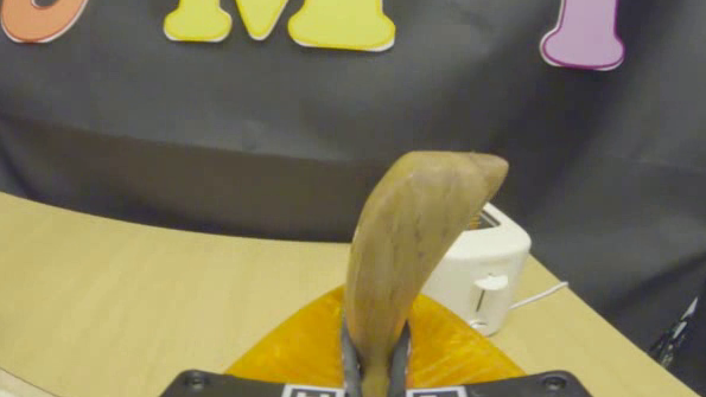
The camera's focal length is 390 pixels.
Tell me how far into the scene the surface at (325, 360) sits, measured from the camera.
98 mm
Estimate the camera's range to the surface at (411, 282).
99 mm
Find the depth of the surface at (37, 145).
558 mm
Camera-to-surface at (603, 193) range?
540 mm
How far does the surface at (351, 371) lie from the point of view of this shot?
93 mm
